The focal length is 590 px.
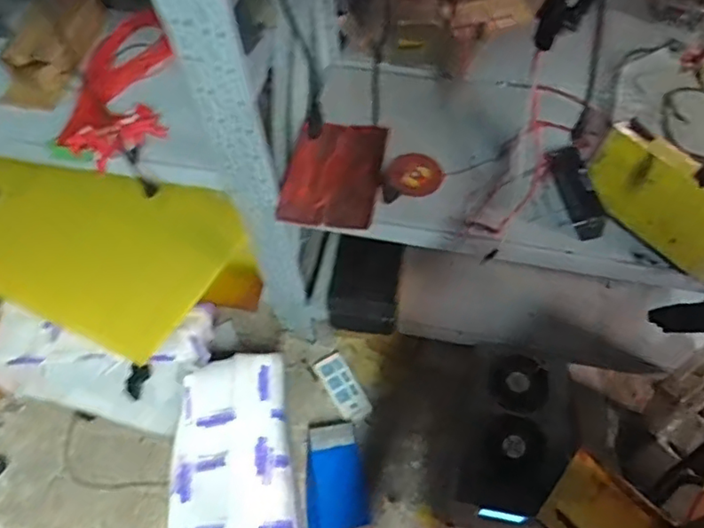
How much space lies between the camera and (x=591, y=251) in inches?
39.61

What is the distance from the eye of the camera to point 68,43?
3.943ft

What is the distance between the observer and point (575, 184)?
3.273 ft

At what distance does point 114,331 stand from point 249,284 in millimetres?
340

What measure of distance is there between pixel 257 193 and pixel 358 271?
0.987 ft

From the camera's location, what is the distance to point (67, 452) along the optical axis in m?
1.51

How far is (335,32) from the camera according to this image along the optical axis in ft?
4.03

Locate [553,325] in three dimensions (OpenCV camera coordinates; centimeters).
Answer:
(47.4, 14.4, 136.7)

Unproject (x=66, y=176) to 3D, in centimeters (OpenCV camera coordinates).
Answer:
(-62.3, -19.2, 131.6)

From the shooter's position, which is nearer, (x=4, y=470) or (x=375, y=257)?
(x=375, y=257)

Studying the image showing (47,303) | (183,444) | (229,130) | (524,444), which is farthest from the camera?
(47,303)

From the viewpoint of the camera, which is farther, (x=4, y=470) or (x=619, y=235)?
(x=4, y=470)

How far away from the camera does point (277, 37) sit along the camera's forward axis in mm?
1228

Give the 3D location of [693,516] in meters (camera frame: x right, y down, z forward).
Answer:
(0.581, 0.430, 0.977)

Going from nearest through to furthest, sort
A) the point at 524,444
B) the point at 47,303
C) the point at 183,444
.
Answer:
the point at 524,444
the point at 183,444
the point at 47,303

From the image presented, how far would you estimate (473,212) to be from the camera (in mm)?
1079

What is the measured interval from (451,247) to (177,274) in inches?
28.42

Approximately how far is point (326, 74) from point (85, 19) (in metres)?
0.49

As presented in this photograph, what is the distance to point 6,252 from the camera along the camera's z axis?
1330 mm

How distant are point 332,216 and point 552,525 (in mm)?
648

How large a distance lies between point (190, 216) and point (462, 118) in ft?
2.18

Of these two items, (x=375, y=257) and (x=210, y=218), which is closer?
(x=375, y=257)

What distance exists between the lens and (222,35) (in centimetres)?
77.5
